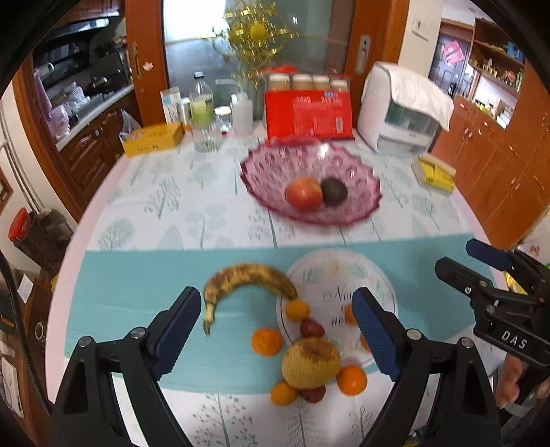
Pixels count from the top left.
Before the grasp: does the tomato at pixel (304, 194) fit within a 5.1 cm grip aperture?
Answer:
no
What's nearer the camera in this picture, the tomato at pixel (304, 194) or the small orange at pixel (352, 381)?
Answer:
the small orange
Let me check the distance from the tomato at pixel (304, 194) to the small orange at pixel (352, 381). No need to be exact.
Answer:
30 cm
